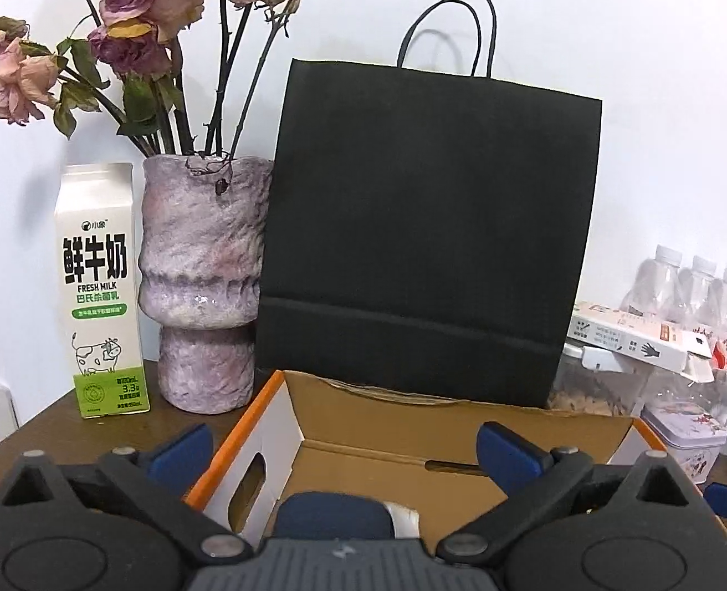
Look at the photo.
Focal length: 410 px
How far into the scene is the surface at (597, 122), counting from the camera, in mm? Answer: 255 mm from the camera.
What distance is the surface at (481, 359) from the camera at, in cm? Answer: Approximately 31.7 cm.
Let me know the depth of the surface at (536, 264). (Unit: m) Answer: Around 0.295 m.
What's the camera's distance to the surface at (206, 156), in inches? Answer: The surface at (206, 156) sits about 11.7 in away.
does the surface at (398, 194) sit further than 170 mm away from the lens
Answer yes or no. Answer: yes
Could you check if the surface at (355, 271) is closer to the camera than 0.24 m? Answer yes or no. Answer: no
